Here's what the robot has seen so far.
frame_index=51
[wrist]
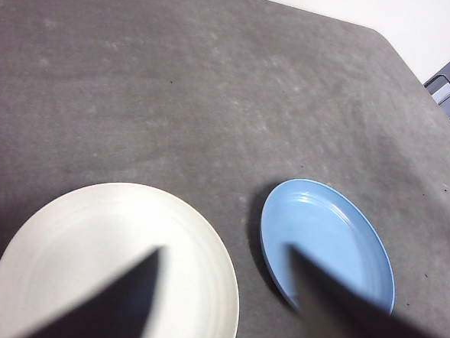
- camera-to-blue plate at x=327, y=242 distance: 461 mm
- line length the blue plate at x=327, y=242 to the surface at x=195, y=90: 283 mm
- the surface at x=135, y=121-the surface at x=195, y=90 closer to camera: The surface at x=135, y=121
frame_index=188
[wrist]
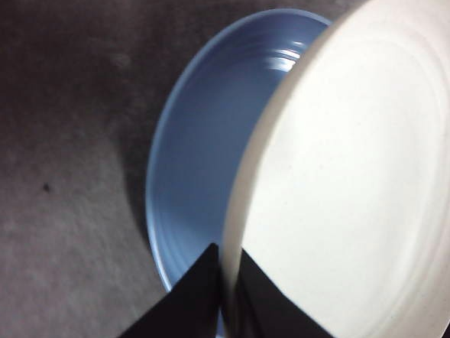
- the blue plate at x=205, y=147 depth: 198 mm
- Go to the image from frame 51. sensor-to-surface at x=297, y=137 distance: 570 mm
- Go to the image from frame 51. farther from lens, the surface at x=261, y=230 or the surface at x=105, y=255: The surface at x=261, y=230
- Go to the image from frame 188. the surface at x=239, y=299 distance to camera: 90 mm
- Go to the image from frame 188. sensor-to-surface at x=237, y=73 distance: 203 mm
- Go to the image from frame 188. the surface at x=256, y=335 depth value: 73 mm
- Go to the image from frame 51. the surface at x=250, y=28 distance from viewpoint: 701 mm
